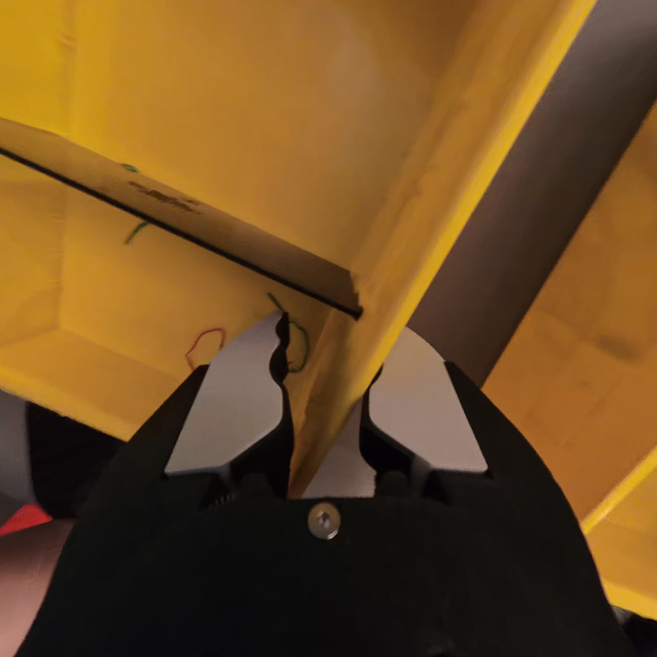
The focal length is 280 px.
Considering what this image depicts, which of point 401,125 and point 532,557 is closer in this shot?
point 532,557

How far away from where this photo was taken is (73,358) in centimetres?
19.1

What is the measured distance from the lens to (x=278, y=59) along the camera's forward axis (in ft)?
0.459

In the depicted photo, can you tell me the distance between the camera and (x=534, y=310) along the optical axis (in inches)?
6.16

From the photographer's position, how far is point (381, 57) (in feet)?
0.440

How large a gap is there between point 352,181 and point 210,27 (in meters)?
0.101

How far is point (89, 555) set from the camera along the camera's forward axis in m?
0.049

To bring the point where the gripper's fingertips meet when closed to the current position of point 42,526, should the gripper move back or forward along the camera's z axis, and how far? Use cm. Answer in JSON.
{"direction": "forward", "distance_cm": 10.5}

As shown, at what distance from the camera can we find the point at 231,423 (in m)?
0.073

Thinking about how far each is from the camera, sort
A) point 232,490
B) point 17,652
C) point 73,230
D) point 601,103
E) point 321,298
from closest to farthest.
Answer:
point 17,652 → point 232,490 → point 321,298 → point 601,103 → point 73,230

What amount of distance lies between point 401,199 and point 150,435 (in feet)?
0.423

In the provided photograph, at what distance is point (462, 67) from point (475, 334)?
131 millimetres

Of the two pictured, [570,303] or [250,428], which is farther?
[570,303]

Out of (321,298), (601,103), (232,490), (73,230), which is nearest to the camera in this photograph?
(232,490)

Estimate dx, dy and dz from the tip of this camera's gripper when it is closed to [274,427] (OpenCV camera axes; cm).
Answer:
(-1.3, 3.2, -7.3)

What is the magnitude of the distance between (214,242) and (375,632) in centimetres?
10.6

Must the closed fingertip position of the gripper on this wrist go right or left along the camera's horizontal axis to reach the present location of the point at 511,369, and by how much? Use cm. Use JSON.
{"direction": "right", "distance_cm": 10.7}

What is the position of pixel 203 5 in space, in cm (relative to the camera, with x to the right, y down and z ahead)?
(-6.1, -15.8, 13.5)

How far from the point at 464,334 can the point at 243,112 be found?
182 millimetres

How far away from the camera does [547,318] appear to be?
143mm

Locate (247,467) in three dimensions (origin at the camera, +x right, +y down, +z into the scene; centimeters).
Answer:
(-1.9, 3.4, 6.6)

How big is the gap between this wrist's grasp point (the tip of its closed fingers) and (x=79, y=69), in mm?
187

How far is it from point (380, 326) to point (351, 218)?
0.342 ft

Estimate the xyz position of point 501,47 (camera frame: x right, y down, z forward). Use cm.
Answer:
(4.5, -7.4, 7.2)

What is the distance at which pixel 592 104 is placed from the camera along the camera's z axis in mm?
129

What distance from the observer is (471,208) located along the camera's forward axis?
63mm

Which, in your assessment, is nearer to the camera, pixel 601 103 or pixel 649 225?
pixel 649 225
